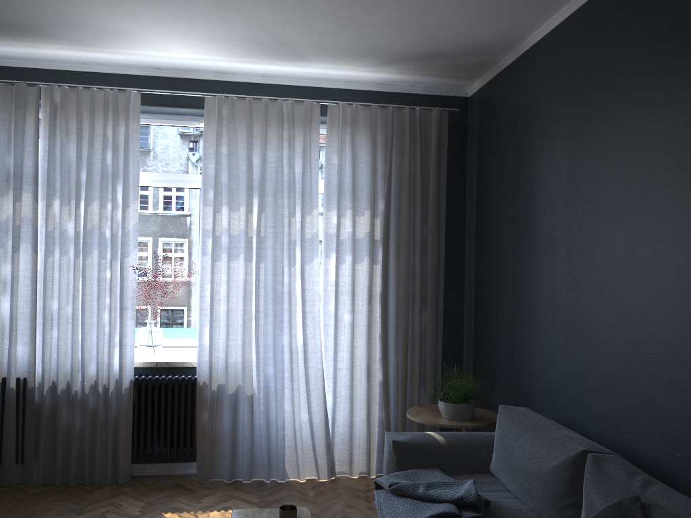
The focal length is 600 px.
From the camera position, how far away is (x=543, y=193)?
3520 mm

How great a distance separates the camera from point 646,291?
8.45ft

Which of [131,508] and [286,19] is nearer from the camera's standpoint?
[286,19]

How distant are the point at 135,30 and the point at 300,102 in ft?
4.03

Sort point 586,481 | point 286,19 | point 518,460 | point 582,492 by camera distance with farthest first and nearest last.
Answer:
point 286,19, point 518,460, point 582,492, point 586,481

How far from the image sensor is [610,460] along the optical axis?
2413mm

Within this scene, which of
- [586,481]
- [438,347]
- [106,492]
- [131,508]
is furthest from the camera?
[438,347]

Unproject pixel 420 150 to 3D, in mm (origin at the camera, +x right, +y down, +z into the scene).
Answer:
(567, -894, 4510)

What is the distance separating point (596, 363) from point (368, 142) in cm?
236

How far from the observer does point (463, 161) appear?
479 cm

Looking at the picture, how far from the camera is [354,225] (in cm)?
444

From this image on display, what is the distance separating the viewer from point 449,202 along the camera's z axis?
4.77m

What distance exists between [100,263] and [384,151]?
2.20m

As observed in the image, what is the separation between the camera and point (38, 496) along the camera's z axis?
395 cm

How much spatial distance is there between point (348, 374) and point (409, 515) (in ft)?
5.71

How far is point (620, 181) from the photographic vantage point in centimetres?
278

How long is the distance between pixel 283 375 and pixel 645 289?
101 inches

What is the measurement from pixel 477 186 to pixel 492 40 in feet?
3.77

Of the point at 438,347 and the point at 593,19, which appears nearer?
the point at 593,19

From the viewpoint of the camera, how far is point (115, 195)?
13.7ft

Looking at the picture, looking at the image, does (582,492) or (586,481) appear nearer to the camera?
(586,481)

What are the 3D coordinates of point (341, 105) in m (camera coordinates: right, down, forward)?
(-0.03, -1.20, 4.42)

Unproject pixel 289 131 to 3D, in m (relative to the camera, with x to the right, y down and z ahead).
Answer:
(-0.41, -1.00, 4.39)
